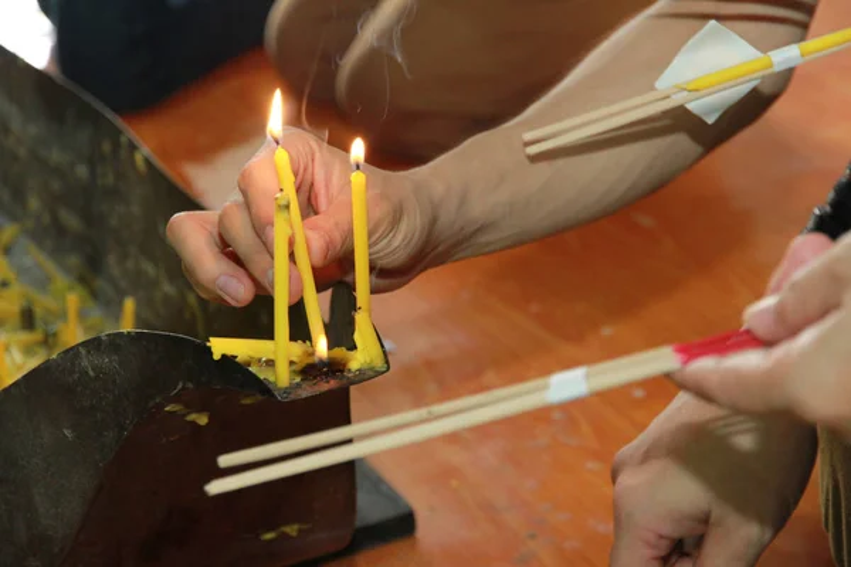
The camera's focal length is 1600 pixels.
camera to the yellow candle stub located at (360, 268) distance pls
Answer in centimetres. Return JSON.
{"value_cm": 83.4}
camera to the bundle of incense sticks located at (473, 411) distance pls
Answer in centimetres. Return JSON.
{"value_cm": 67.4}
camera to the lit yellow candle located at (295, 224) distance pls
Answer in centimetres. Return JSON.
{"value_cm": 79.7}
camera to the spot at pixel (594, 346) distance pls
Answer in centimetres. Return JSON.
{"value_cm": 113.1}
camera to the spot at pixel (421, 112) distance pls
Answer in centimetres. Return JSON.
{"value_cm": 117.9}
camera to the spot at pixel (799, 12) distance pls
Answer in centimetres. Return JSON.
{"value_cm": 101.3}
